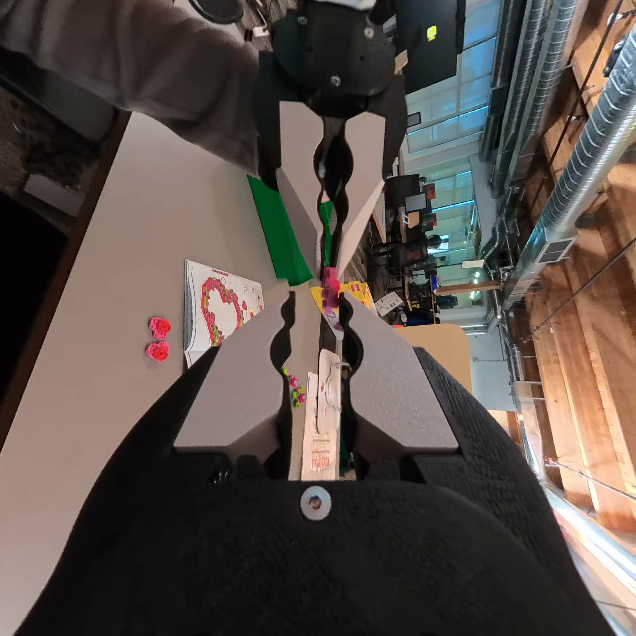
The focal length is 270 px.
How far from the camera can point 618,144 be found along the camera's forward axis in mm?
2424

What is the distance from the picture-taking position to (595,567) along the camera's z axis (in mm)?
3668

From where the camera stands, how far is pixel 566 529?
14.106 feet

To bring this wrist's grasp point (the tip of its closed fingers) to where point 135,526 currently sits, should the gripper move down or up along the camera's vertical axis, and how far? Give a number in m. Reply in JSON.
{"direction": "down", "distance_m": 0.053}

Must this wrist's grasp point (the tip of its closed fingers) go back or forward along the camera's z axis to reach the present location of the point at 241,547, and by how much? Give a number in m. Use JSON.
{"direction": "back", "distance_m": 0.109}

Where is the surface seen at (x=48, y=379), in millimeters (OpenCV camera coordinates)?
(-231, 53, 229)

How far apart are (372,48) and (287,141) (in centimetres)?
8.1

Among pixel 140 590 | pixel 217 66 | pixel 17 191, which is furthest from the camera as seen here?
pixel 17 191

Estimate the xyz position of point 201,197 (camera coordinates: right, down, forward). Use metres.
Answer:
(-0.175, -0.182, 0.403)

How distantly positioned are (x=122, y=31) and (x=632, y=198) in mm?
4709

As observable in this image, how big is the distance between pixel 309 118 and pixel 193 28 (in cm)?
13.9

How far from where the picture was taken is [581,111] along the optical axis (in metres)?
4.06

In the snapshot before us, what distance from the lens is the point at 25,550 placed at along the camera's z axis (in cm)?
20.7

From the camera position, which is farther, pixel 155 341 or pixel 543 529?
pixel 155 341

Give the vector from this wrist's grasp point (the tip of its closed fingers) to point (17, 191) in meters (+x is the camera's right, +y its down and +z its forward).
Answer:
(-0.878, -0.356, 0.626)

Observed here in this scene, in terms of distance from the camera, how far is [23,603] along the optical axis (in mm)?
204

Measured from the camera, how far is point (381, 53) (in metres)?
0.16

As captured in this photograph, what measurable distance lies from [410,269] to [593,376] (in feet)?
11.62

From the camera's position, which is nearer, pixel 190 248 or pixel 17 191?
pixel 190 248

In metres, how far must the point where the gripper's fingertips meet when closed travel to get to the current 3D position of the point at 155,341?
0.26

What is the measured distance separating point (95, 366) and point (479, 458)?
323 millimetres

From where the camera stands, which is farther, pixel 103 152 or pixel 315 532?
pixel 103 152

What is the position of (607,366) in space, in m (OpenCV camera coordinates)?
(3.848, 0.640, 3.545)

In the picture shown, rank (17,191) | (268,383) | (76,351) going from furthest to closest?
(17,191) → (76,351) → (268,383)

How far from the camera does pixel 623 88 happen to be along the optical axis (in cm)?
209.1

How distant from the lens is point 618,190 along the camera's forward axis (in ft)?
10.00

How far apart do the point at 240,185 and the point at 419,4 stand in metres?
6.36
